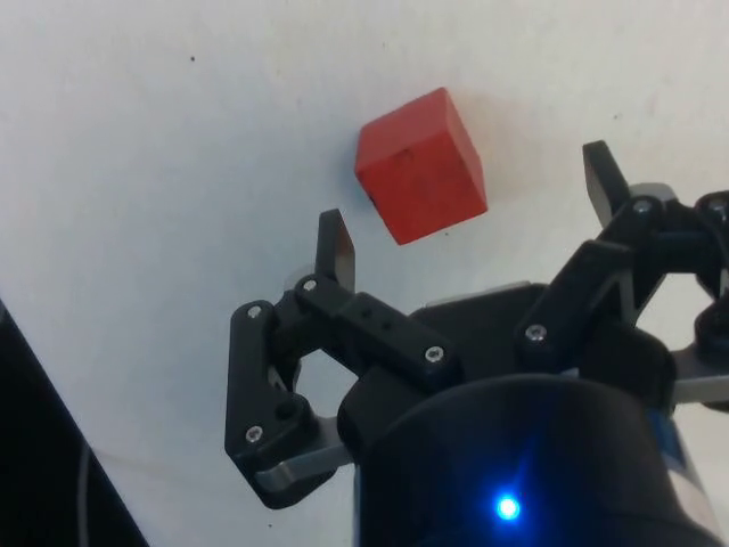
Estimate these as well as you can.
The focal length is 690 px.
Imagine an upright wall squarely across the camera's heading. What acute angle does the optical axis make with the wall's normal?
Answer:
53 degrees
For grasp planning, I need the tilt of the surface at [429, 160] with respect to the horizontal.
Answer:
2 degrees
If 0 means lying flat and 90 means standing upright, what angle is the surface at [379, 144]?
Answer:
88 degrees
